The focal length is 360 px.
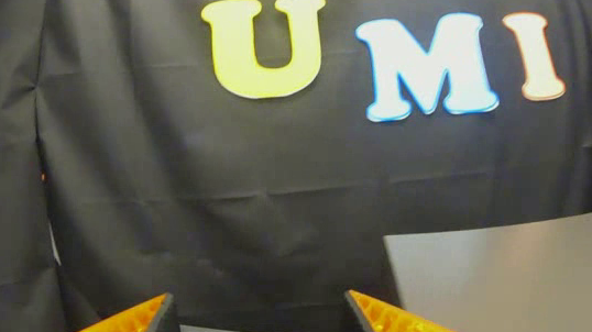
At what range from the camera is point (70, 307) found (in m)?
0.768

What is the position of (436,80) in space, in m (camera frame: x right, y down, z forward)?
(0.372, -0.251, 0.873)

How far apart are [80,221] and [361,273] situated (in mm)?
766

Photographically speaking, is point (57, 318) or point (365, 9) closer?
point (57, 318)

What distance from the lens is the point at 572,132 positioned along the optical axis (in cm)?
81.8

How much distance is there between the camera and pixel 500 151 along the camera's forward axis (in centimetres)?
86.5

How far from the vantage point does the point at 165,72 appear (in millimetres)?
871

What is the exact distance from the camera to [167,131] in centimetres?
88.3

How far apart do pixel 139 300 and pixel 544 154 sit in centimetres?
122.4

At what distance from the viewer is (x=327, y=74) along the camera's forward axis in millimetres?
913

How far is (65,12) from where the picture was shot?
30.25 inches

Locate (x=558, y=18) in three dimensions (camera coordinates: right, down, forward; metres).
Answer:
(0.824, -0.500, 0.793)

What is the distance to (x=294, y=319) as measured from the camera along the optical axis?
3.122 feet

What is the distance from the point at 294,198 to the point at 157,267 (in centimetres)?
42.7

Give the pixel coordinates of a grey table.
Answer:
[544, 290]

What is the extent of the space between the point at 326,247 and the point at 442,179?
372 mm
